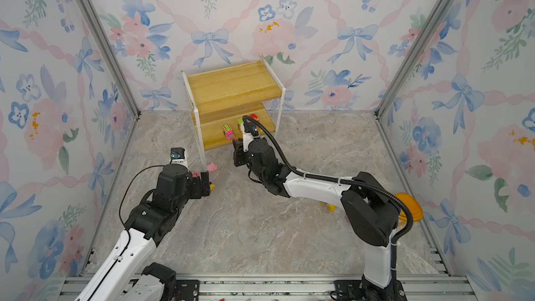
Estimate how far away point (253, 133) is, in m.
0.76
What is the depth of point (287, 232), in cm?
87.9
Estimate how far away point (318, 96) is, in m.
1.21
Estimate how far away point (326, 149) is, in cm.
110.2
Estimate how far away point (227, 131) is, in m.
0.91
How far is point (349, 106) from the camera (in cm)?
125.1
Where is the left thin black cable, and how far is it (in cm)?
(129, 235), 49.7 cm
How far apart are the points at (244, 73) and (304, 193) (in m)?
0.47
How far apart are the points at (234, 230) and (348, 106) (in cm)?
81.2
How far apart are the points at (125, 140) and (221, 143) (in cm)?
55.1
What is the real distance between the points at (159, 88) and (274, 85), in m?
0.58
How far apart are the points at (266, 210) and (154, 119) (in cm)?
68.7
